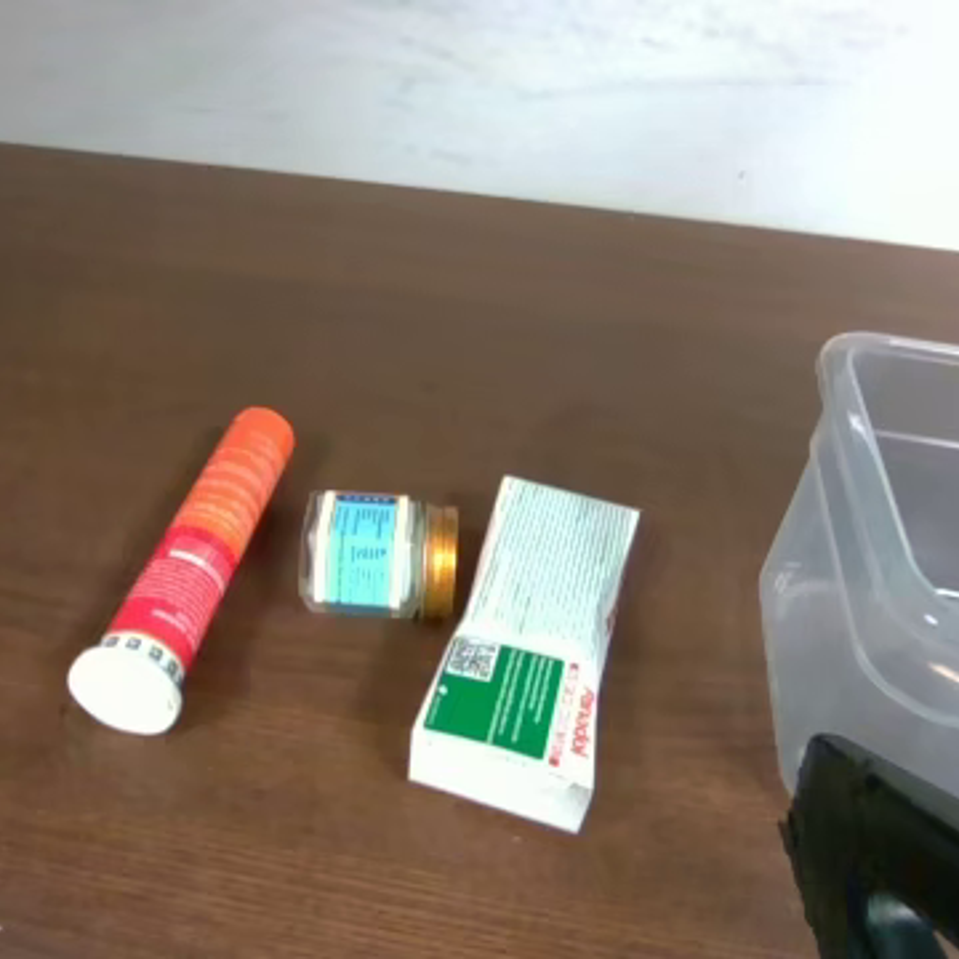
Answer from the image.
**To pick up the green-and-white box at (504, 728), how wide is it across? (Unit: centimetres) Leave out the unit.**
4.4

